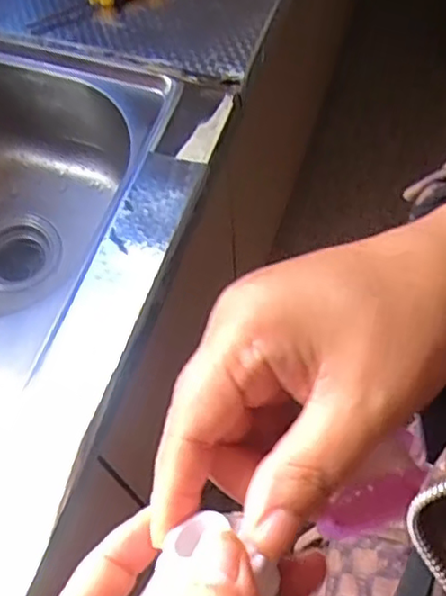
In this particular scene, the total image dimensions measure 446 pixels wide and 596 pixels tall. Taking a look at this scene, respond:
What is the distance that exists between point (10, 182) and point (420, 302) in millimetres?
720

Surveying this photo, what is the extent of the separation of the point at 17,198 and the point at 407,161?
3.699 ft

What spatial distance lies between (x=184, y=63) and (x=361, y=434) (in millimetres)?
589

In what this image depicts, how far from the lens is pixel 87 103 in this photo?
72.1cm

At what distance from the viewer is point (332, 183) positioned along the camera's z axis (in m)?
1.559

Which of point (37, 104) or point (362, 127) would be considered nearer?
point (37, 104)

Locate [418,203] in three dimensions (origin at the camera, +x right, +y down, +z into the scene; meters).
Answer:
(0.073, -0.035, 0.243)

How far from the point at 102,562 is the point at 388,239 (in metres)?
0.136

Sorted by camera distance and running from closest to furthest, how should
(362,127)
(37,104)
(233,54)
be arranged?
1. (233,54)
2. (37,104)
3. (362,127)

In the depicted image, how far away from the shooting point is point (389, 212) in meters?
1.472

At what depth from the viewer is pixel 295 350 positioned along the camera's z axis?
181mm

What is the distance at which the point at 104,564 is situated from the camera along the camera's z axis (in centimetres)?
19.4

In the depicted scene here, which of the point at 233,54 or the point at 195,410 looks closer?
the point at 195,410

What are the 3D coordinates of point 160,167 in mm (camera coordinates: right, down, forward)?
(-60, -123, 616)

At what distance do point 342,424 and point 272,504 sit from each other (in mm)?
30

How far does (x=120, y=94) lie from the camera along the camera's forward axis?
2.265 ft

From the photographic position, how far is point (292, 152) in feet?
4.993

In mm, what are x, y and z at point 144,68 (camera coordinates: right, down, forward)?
(-82, -236, 680)

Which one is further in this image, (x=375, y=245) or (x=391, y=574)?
(x=391, y=574)

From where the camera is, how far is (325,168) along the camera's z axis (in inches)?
61.30

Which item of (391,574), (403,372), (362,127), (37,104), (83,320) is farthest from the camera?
(362,127)

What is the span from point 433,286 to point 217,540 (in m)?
0.095

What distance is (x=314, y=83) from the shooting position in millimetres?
1493
